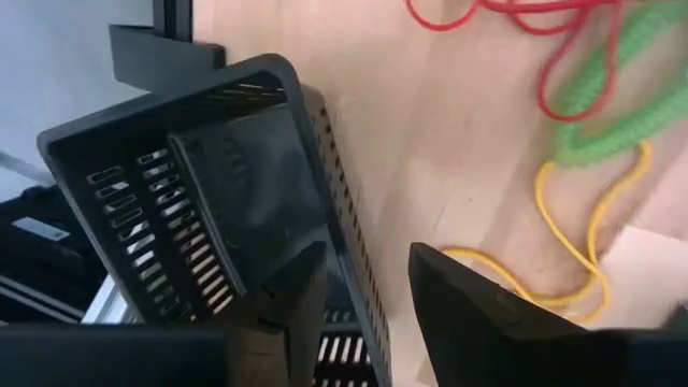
(1) Does the black basket near 111,152 sit on the left-hand side of the gripper in this picture?
Solution: Yes.
(2) I need the approach-axis distance from the fingertips to the black basket near 111,152. Round it.
Solution: 0.06m.
